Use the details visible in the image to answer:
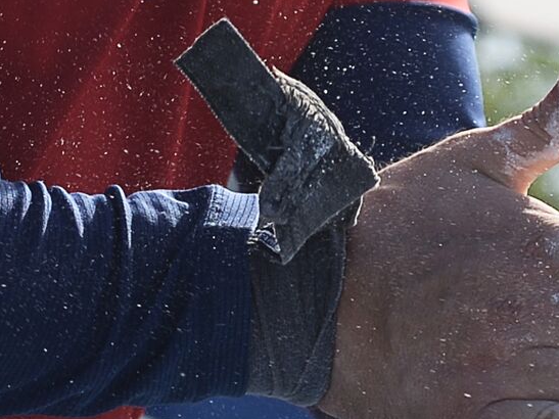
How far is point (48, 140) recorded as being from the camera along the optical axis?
121 centimetres

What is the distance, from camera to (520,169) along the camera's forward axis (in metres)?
1.06

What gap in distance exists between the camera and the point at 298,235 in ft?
3.40

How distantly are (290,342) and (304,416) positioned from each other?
0.27m

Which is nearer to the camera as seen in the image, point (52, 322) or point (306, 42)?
point (52, 322)

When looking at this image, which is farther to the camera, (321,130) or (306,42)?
(306,42)

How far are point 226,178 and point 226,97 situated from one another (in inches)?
12.2

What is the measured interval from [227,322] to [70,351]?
0.35 ft

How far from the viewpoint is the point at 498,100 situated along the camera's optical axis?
1422 mm

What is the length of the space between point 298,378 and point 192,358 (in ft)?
0.25

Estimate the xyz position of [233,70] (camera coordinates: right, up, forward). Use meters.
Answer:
(-0.03, 0.09, 1.04)

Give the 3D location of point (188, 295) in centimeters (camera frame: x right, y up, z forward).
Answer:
(-6, -6, 105)

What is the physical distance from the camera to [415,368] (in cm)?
104

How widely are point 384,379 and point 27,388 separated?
238mm

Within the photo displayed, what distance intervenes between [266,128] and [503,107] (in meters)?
0.39

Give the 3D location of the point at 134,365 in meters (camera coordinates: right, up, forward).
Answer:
(-0.10, -0.10, 1.06)

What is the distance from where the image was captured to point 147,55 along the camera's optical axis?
127cm

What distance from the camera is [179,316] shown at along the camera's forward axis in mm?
1050

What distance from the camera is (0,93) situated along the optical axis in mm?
1188

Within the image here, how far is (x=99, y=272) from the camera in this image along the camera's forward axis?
103cm
